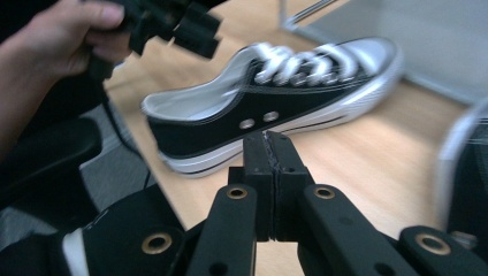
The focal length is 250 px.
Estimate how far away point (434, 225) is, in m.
0.176
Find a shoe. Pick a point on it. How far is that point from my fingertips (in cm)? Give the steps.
Where the fingertips would meet: pixel (263, 152), depth ~ 11.2 cm
Shoe: pixel (286, 92), depth ~ 20.8 cm
Forward = object depth - fingertip depth = 20.8 - 11.2 = 9.6 cm
Right of the fingertips ~ 2.6 cm
Down from the fingertips ~ -4.4 cm
Total distance = sqrt(forward**2 + right**2 + down**2) = sqrt(9.6**2 + 2.6**2 + (-4.4)**2) = 10.9 cm
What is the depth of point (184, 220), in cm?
21.6
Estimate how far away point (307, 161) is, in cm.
22.9
